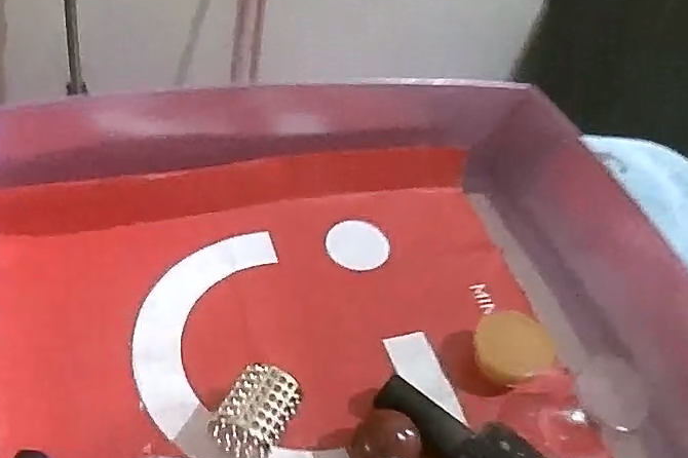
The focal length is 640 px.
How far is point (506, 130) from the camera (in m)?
0.34
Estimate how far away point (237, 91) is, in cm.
28.3
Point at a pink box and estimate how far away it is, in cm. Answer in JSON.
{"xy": [619, 285], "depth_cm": 28.2}
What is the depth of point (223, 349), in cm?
26.8
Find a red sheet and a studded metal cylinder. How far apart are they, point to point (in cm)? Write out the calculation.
Red sheet: pixel (77, 254), depth ≈ 28.9 cm
Studded metal cylinder: pixel (265, 397), depth ≈ 22.7 cm
Difference in the image plane ≈ 10.4 cm
Depth difference = 28.9 − 22.7 = 6.2 cm
Straight-line distance = √(difference in the image plane² + depth difference²) = √(10.4² + 6.2²) = 12.1 cm
